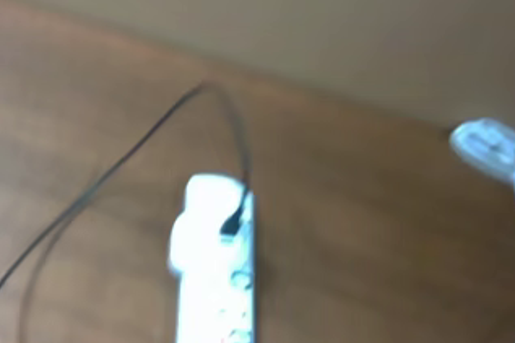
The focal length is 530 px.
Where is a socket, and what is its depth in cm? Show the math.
Position in the image: (215, 291)
Endpoints: (178, 288), (254, 286)
Size in pixels = sqrt((254 - 178)^2 + (288 - 286)^2) = 76 px
Real size: about 7.1 cm
Depth = focal length * real size / size in pixels = 530 * 7.1 / 76 = 49.5 cm
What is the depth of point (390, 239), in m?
0.55
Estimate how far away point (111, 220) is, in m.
0.51
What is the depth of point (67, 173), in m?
0.53
